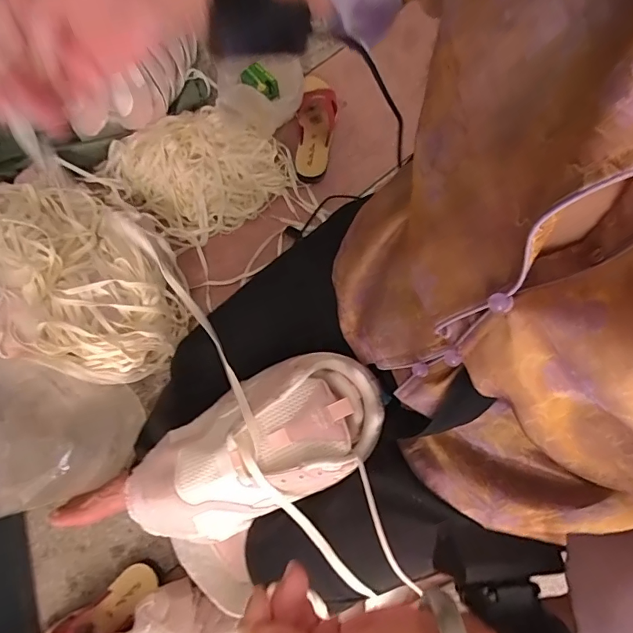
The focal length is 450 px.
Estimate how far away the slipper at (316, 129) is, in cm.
91.8
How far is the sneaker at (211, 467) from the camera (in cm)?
45.9
